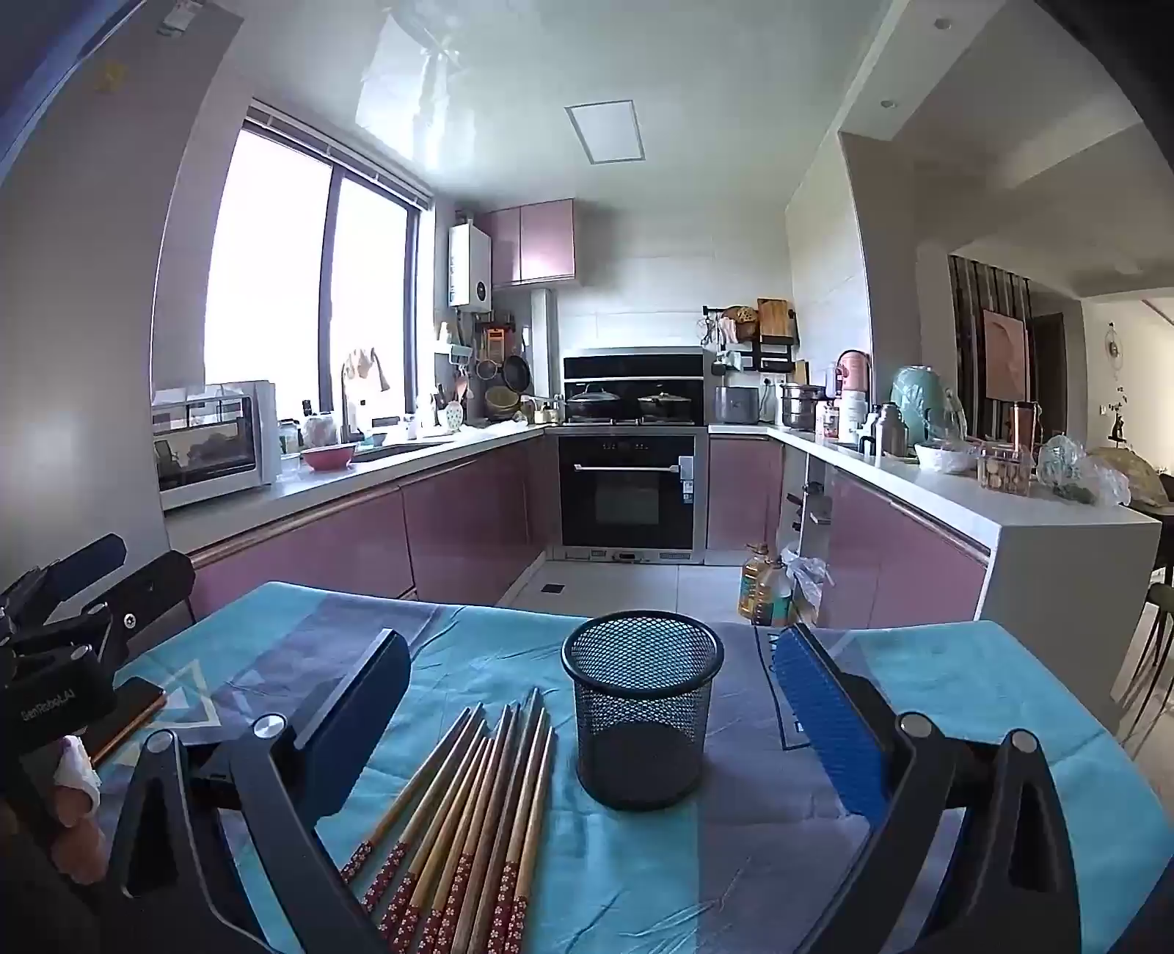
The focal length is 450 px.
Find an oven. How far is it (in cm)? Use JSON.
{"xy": [629, 485], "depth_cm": 247.7}
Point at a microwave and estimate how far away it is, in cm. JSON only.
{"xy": [213, 435], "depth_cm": 70.3}
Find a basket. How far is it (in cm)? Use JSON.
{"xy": [642, 671], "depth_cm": 26.2}
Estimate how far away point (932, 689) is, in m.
0.277
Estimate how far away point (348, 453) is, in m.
1.169
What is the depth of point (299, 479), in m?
0.952
